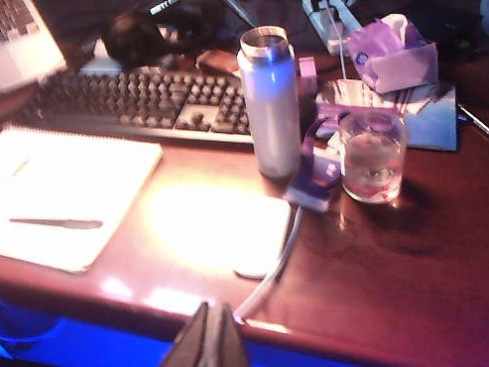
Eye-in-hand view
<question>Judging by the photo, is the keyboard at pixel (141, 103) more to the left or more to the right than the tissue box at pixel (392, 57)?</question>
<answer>left</answer>
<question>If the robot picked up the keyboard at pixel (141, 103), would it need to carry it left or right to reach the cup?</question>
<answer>right</answer>
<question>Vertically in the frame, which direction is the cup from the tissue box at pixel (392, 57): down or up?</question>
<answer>down</answer>
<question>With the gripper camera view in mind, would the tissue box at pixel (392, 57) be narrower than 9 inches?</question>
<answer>yes</answer>
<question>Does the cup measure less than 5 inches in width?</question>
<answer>yes</answer>
